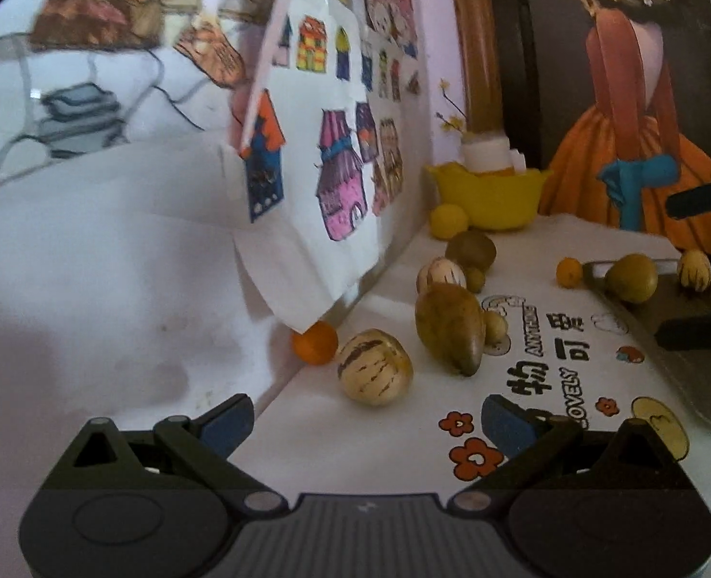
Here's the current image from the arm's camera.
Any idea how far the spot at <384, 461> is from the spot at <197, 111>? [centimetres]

21.4 cm

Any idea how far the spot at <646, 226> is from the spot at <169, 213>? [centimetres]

105.7 cm

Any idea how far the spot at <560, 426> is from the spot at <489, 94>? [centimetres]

69.1 cm

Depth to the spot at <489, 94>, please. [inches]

23.3 in

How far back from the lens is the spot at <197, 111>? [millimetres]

157 mm

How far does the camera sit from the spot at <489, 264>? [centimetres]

40.0 cm

